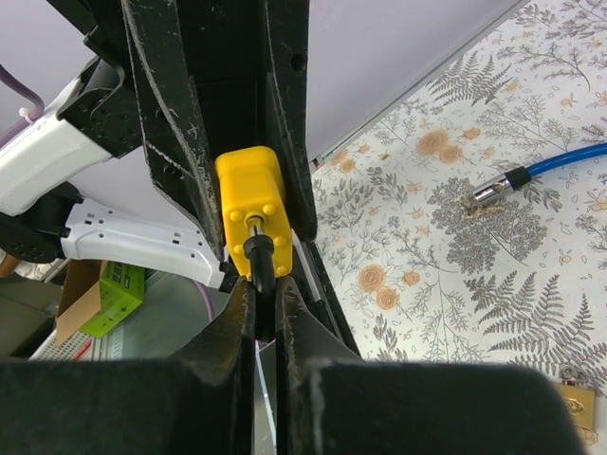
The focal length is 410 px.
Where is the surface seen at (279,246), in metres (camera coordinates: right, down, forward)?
(-0.009, 0.007, 0.151)

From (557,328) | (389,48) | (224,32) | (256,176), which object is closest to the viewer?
(256,176)

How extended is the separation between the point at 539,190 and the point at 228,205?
1.463 feet

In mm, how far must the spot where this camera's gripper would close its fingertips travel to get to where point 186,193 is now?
82

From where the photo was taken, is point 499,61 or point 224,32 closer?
point 224,32

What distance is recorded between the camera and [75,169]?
1.167 feet

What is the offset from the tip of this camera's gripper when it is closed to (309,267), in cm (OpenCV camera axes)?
(2.1, 4.2, 48.0)

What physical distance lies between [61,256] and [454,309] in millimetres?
455

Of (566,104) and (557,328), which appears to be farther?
(566,104)

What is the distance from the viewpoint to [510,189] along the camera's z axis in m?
0.491

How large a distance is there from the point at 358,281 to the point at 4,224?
428mm

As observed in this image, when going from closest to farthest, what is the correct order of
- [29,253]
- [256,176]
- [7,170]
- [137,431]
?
1. [137,431]
2. [256,176]
3. [7,170]
4. [29,253]

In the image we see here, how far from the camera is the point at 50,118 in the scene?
315mm

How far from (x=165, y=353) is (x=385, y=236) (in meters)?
0.459

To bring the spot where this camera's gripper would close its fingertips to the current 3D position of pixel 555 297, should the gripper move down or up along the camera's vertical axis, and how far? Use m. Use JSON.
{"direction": "down", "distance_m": 0.048}

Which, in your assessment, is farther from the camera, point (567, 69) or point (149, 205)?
point (149, 205)

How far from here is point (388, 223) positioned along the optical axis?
0.586 meters

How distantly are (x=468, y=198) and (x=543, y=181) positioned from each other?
8.0 centimetres

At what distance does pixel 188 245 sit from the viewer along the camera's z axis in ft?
1.618

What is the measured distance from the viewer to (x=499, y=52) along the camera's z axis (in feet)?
2.052

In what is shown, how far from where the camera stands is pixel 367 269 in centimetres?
56.7

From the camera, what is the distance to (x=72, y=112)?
0.298 meters

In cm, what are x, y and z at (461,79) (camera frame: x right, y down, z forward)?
(23.7, -22.5, 64.2)

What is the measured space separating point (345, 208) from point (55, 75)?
494 millimetres

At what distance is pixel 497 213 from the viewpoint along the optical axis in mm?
498

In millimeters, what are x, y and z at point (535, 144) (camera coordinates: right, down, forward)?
(277, -99, 515)

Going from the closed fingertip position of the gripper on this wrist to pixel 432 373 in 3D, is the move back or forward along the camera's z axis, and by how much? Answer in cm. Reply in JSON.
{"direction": "back", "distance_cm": 11.4}
